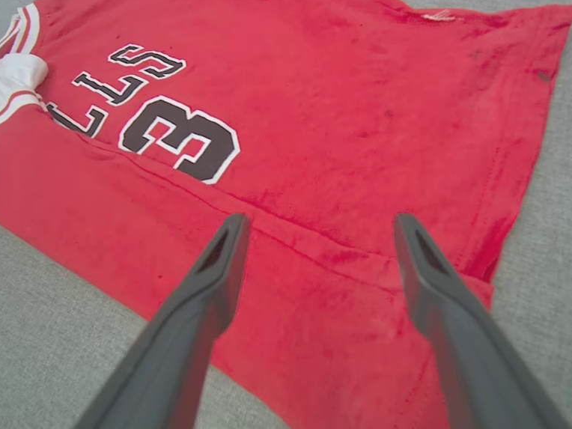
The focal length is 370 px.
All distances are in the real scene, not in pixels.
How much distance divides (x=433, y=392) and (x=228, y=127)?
0.560ft

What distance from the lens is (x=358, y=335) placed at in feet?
0.49

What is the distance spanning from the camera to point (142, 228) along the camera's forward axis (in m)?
0.20

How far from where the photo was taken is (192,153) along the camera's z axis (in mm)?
214

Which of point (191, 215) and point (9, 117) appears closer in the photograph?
point (191, 215)

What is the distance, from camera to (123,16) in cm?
31.8

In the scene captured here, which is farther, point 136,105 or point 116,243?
point 136,105

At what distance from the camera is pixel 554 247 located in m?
0.15

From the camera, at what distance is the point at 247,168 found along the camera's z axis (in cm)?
20.1

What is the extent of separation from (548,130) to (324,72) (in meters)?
0.13

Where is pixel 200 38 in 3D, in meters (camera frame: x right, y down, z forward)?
(-0.065, -0.133, 0.275)

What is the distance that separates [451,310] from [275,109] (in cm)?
17.2

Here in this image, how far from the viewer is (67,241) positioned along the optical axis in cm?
20.8

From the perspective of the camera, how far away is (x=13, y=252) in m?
0.23

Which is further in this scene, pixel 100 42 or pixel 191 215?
pixel 100 42

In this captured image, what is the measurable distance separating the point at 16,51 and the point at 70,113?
4.68 inches

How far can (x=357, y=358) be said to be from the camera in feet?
0.48

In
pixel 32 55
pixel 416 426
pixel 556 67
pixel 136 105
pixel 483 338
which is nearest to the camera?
pixel 483 338

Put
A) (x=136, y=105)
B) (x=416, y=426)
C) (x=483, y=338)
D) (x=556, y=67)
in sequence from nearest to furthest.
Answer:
1. (x=483, y=338)
2. (x=416, y=426)
3. (x=556, y=67)
4. (x=136, y=105)

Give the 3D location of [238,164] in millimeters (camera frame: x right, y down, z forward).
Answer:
(-26, -28, 203)

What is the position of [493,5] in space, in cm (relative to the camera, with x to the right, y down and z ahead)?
(14.1, -14.3, 23.0)

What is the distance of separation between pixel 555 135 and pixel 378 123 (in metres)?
0.09

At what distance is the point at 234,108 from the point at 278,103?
0.092 ft
